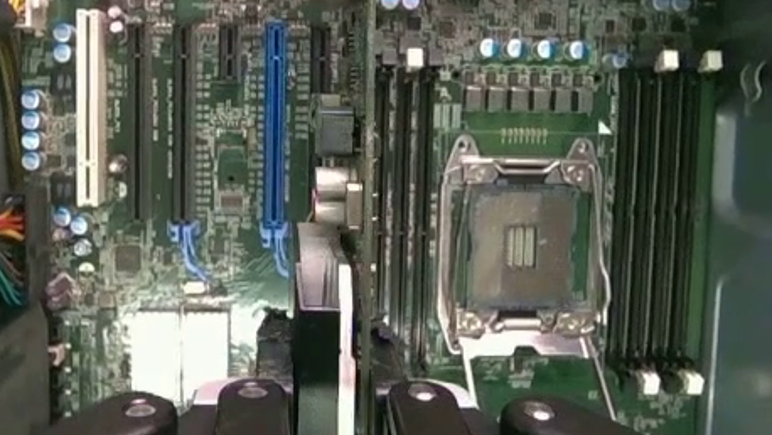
Query: Looking at the picture, would you say the gpu is left or right of the CPU socket?
a) right b) left
Result: b
Query: Does the CPU socket measure less than 0.15 metres in width?
a) Yes b) No
Result: a
Query: To get the CPU socket over to the gpu, would it have to move closer to the camera or farther from the camera?
a) farther b) closer
Result: b
